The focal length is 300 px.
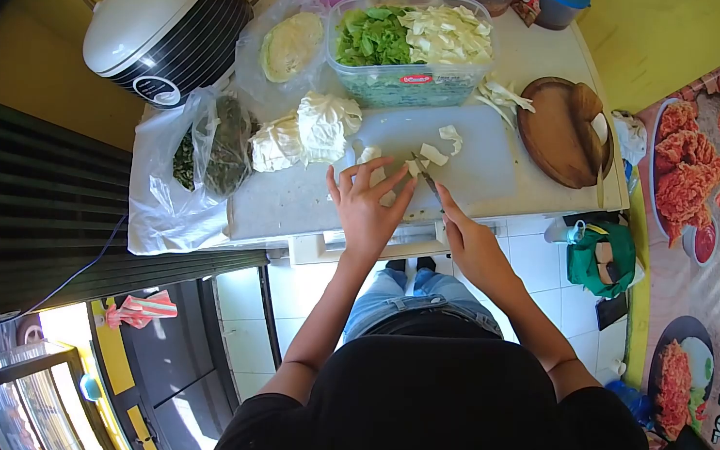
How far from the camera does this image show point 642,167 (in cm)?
103.2

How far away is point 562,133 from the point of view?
38.4cm

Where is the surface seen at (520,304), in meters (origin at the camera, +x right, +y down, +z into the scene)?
(0.194, 0.096, 0.316)

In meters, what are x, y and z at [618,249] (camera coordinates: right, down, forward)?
(1.163, 0.092, 0.974)

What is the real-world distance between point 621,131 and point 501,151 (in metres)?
1.148

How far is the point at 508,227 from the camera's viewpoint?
1282mm

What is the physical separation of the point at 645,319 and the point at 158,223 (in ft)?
6.834

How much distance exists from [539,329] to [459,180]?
0.234 metres

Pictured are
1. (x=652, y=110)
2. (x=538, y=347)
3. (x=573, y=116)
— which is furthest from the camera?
(x=652, y=110)

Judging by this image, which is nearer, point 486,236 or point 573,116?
point 486,236

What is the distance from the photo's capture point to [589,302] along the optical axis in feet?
3.886

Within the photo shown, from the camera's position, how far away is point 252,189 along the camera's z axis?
0.435 meters

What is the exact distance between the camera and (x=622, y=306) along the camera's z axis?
45.58 inches

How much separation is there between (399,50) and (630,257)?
140.1 cm

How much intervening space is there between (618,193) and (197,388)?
2.063 meters

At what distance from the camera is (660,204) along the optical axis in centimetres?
90.0

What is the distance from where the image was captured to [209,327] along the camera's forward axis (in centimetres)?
125.6

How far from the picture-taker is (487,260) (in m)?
0.320

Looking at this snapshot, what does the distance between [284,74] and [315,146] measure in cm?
13.5

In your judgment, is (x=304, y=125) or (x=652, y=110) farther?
(x=652, y=110)

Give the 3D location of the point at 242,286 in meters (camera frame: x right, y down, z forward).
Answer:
(-0.588, 0.295, 1.374)

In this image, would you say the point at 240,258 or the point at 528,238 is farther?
the point at 528,238

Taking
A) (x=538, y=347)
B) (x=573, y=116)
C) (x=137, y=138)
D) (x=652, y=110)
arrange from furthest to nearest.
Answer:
1. (x=652, y=110)
2. (x=137, y=138)
3. (x=573, y=116)
4. (x=538, y=347)
